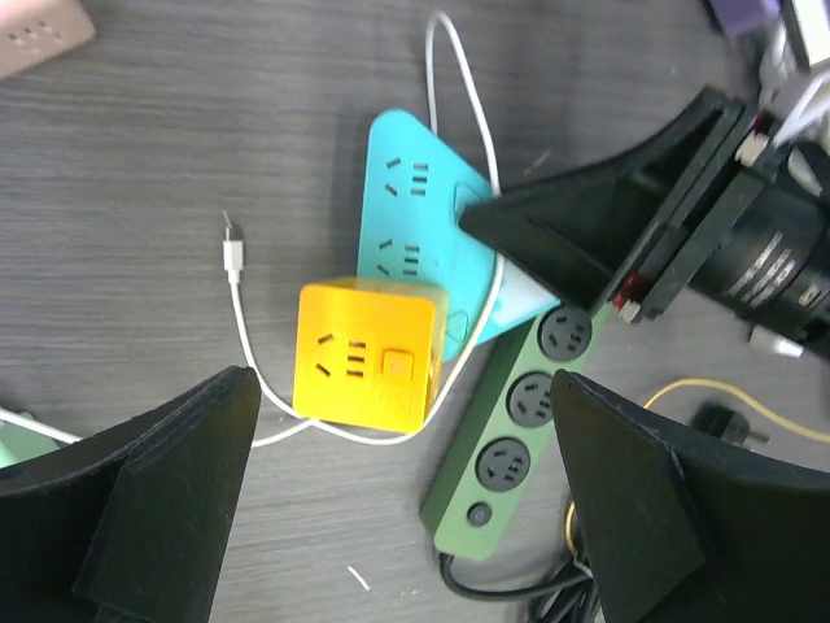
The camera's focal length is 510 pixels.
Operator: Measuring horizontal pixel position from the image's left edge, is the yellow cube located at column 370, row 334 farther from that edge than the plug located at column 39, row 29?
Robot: Yes
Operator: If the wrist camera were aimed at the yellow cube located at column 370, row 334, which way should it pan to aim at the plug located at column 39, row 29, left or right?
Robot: Left
